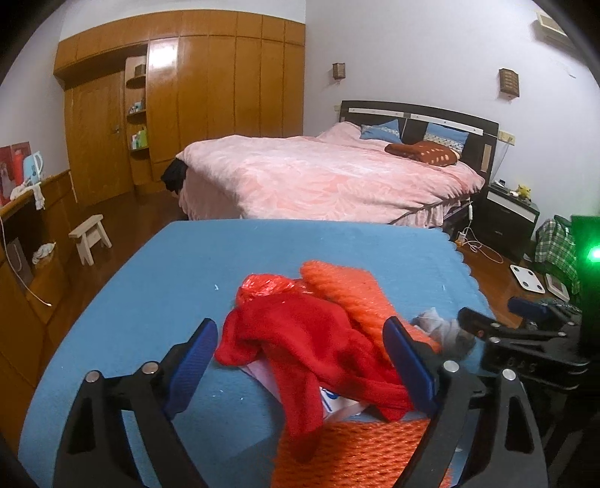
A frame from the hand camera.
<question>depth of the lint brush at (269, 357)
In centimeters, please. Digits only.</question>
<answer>not in view</answer>
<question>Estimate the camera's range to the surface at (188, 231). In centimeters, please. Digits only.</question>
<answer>41.0</answer>
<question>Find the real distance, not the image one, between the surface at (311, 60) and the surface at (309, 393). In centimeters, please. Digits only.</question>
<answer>390.2</answer>
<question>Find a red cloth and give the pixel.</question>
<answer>(311, 345)</answer>
